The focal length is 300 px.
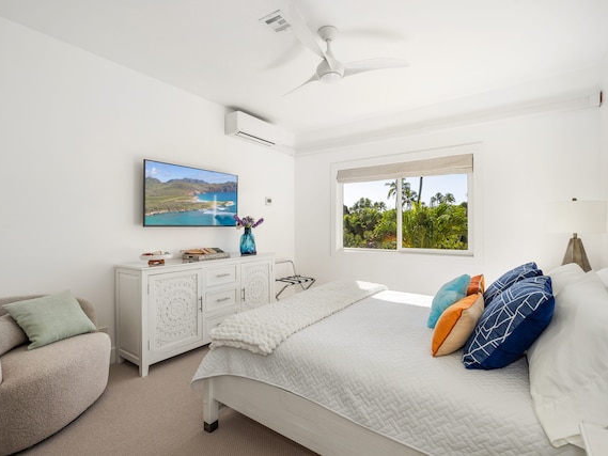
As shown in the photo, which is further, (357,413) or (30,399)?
(30,399)

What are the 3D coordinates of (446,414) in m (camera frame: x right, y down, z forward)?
(0.52, 0.68, 1.06)

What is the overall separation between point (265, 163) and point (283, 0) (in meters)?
2.40

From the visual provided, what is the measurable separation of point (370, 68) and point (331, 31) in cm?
38

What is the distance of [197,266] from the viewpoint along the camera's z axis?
284 centimetres

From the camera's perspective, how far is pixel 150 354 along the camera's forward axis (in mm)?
2514

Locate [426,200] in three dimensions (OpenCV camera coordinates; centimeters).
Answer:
(155, -35, 367)

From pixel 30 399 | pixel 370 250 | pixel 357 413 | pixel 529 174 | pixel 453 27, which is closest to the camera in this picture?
pixel 357 413

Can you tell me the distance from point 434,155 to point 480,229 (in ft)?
3.27

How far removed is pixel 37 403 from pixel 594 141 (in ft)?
14.8

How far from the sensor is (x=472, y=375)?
1.18m

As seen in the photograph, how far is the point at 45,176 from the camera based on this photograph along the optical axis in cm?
237

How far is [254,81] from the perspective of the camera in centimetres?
301

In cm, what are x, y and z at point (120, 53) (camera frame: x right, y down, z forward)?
(-154, -147, 260)

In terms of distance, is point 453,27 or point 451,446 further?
point 453,27

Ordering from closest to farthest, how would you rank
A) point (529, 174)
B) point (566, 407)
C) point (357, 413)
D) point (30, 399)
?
point (566, 407)
point (357, 413)
point (30, 399)
point (529, 174)

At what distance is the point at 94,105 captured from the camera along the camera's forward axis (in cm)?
262

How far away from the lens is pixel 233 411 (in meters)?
2.01

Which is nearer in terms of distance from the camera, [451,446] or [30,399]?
[451,446]

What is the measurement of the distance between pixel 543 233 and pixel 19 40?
466 centimetres

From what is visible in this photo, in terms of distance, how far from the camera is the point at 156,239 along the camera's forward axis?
3034 millimetres

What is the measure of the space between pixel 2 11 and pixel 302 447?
11.2 feet

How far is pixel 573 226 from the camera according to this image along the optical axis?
2257 millimetres
